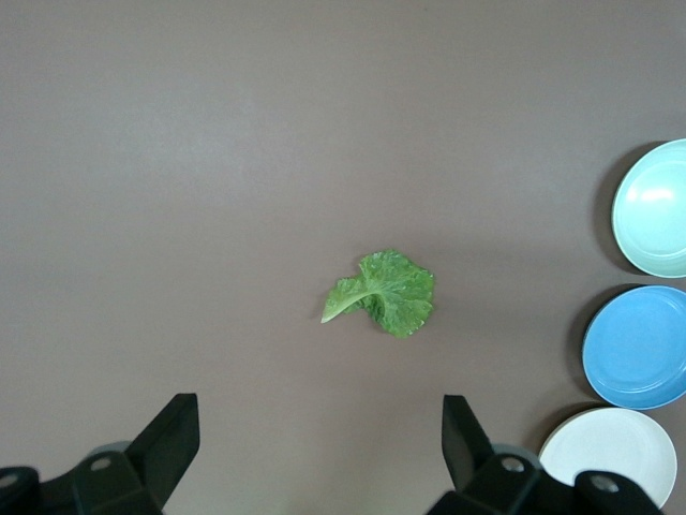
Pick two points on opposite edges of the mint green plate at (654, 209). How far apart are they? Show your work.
Actual span: about 17.5 cm
Opposite edges: (648, 152), (648, 274)
Span in the image = 274 - 152 = 122 px
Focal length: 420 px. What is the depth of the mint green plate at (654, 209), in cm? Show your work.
Distance = focal length * actual span / span in the image = 420 * 17.5 / 122 = 60.2 cm
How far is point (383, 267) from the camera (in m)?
0.600
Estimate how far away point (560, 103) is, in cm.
58.4
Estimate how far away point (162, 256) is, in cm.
60.4
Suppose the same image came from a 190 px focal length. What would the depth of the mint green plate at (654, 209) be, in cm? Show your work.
Distance = focal length * actual span / span in the image = 190 * 17.5 / 122 = 27.3 cm
